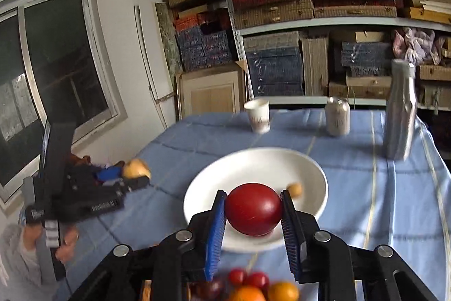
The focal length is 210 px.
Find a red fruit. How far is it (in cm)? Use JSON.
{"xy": [253, 208], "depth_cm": 11.0}
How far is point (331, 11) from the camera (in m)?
1.037
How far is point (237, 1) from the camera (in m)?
1.136
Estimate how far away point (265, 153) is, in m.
0.465
